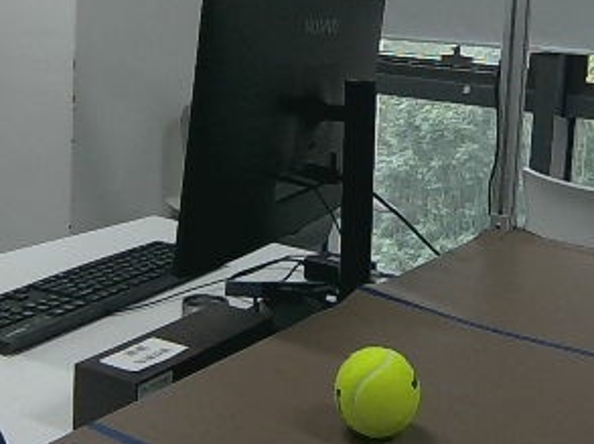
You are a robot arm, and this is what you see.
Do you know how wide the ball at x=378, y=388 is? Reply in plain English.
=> Looks like 6 centimetres.
